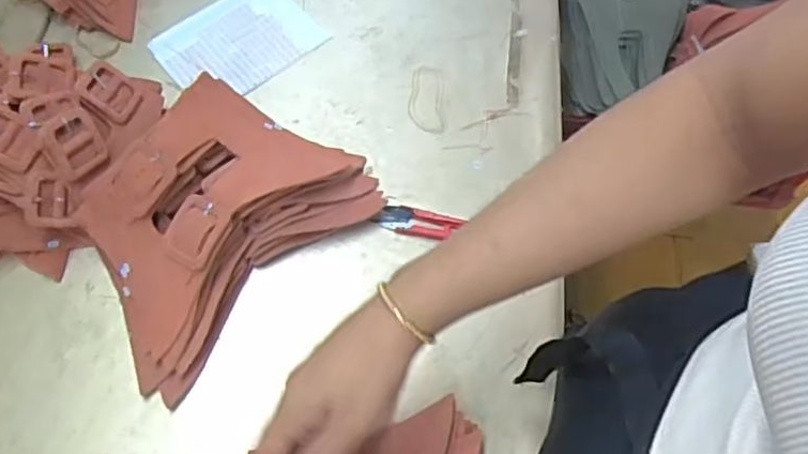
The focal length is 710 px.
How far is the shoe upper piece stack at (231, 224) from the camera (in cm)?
59.0
